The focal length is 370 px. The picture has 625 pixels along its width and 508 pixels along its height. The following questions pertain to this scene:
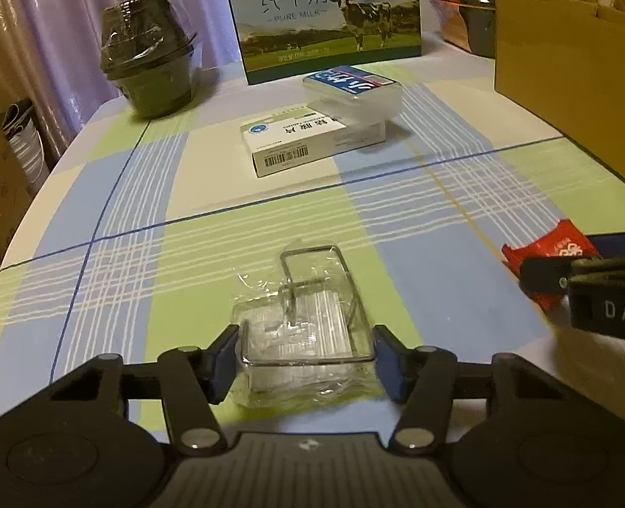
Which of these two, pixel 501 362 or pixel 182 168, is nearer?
pixel 501 362

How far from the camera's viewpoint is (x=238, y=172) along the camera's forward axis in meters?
0.314

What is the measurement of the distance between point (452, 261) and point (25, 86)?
1639 mm

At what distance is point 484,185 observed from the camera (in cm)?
25.6

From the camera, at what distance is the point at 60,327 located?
210 millimetres

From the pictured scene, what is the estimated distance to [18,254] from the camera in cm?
28.0

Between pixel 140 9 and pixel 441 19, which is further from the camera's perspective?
pixel 441 19

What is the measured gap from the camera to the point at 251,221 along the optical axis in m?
0.263

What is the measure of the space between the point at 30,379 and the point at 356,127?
0.315 meters

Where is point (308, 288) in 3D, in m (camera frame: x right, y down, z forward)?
(-0.002, 0.017, 0.179)

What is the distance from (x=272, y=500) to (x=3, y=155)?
1.348 metres

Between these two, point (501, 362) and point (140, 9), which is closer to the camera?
point (501, 362)

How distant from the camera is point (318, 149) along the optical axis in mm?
301

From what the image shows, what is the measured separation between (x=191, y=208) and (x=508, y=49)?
1.232ft

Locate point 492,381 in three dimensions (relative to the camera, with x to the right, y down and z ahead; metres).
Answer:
(0.047, 0.033, 0.083)

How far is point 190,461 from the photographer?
5.4 centimetres

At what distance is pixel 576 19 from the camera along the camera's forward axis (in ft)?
0.685
